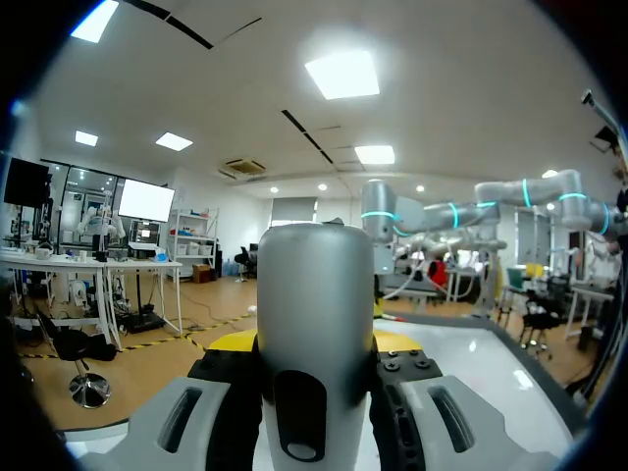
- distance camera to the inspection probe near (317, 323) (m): 0.07
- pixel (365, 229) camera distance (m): 0.61
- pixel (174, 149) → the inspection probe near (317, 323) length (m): 4.37
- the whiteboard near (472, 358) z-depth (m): 0.35
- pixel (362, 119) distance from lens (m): 2.27
